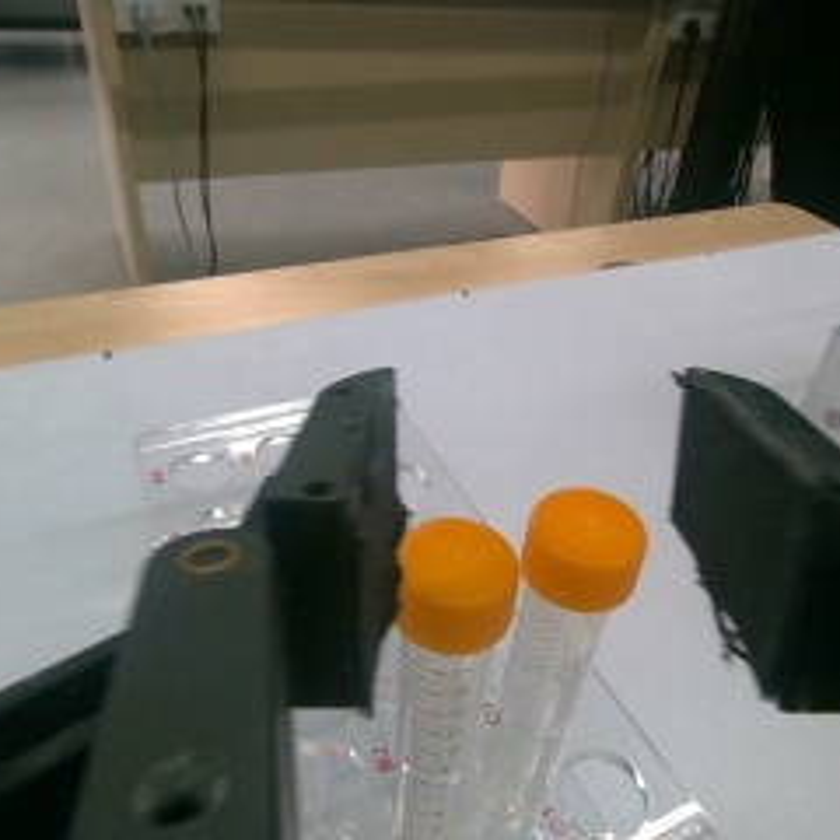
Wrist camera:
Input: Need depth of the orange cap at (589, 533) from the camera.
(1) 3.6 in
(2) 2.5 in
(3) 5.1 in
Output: 3
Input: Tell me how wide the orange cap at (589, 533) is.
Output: 0.8 in
